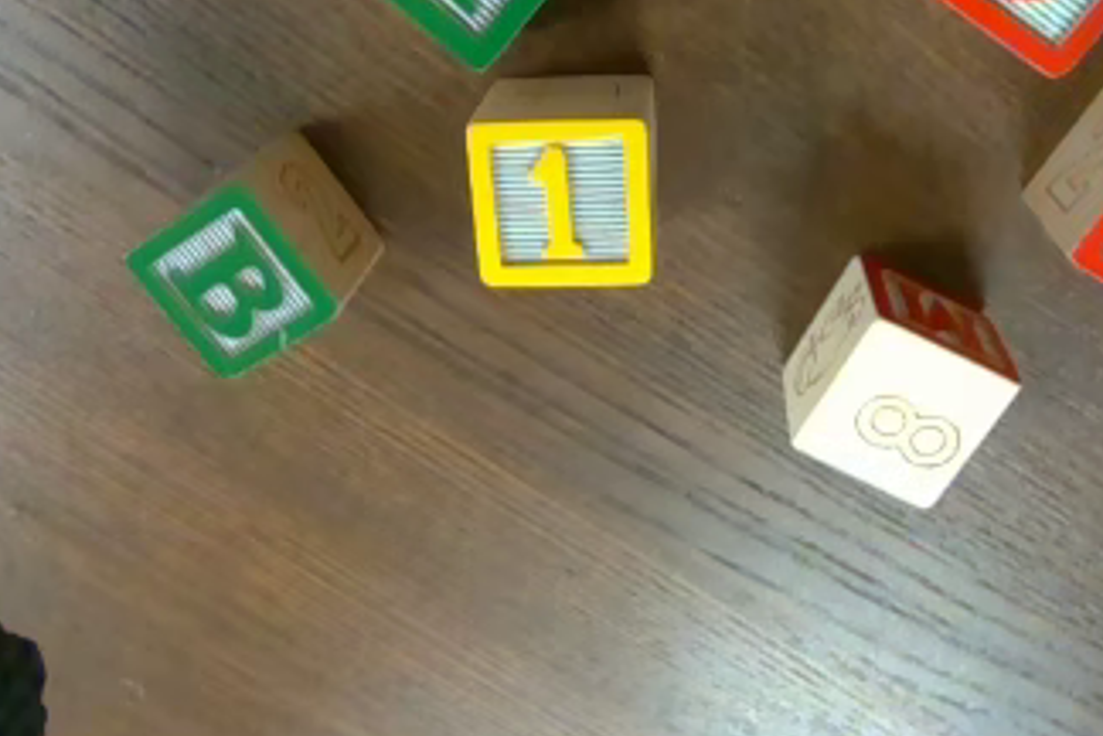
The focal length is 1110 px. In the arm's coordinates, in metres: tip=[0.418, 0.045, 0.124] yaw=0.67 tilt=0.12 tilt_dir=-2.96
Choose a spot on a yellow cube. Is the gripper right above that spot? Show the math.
Yellow cube: at (563, 131)
Going straight down, the gripper lands at: (644, 247)
Offset right in the image ≈ -0.014 m
Offset up in the image ≈ 0.020 m
Image right, in the arm's axes = (cos(yaw), sin(yaw)) = (cos(0.67), sin(0.67)) = (0.784, 0.621)
Image up, in the arm's axes = (-sin(yaw), cos(yaw)) = (-0.621, 0.784)
Move = offset right × image right + offset up × image up = -0.014 × (0.784, 0.621) + 0.020 × (-0.621, 0.784) = (-0.023, 0.007) m
New position = tip + move = (0.418, 0.045) + (-0.023, 0.007) = (0.395, 0.052) m
Length of the move = √((-0.023)² + 0.007²) = 0.024 m
Lined up (within 0.02 m)? 0.024 ≥ 0.02, so no
